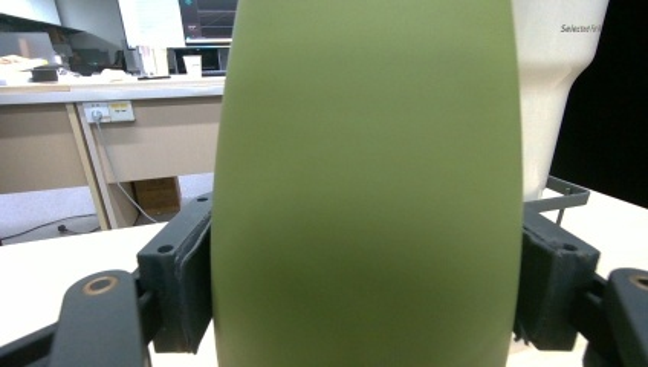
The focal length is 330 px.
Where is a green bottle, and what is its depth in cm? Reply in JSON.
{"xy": [367, 227], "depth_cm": 5.9}
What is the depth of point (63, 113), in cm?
128.7
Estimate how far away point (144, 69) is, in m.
1.522
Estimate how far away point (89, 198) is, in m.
2.052
